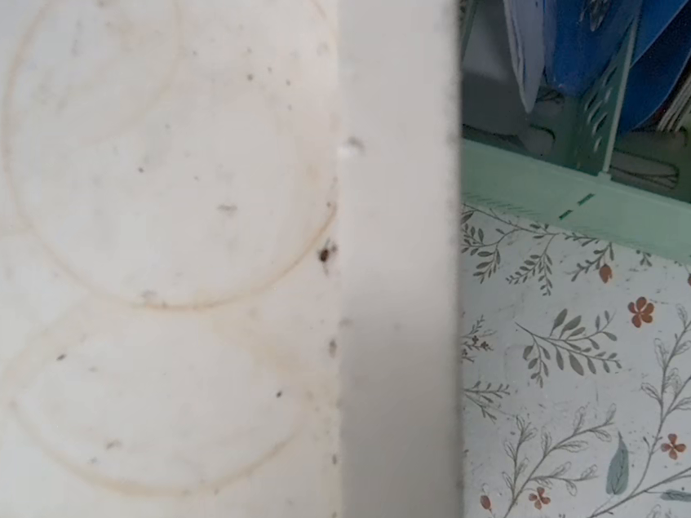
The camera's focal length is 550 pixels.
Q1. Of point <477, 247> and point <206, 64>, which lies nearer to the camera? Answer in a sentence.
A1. That would be point <206, 64>.

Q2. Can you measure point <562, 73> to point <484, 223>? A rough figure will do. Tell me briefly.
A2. Just about 0.10 metres.

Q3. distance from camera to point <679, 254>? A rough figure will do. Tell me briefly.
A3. 0.31 metres from the camera.

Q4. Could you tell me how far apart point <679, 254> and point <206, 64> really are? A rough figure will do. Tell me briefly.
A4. approx 0.30 metres

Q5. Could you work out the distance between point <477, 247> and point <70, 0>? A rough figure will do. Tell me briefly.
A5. Just about 0.27 metres.

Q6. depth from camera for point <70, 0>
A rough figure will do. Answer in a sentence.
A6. It's about 0.12 metres away.

